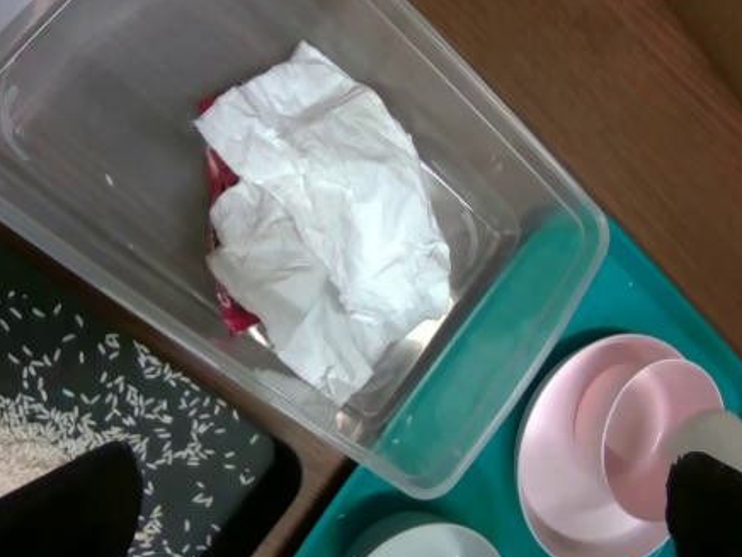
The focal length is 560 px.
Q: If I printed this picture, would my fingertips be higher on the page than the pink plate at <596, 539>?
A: Yes
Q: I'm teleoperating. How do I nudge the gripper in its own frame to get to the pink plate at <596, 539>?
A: Right 152 mm, down 310 mm, forward 234 mm
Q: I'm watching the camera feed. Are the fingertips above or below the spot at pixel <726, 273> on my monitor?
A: Below
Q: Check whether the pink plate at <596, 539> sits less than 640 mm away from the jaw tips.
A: Yes
